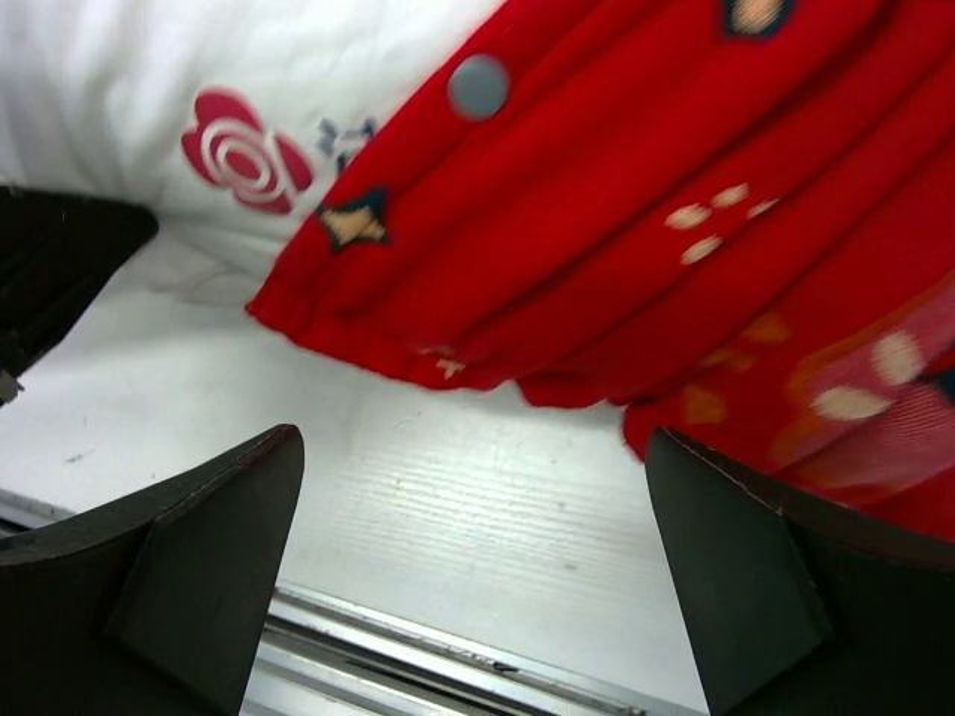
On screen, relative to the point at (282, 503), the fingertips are higher.
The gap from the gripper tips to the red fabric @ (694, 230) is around 3.5 inches.
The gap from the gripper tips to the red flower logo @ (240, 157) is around 4.8 inches.
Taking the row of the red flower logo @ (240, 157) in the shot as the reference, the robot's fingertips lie below it.
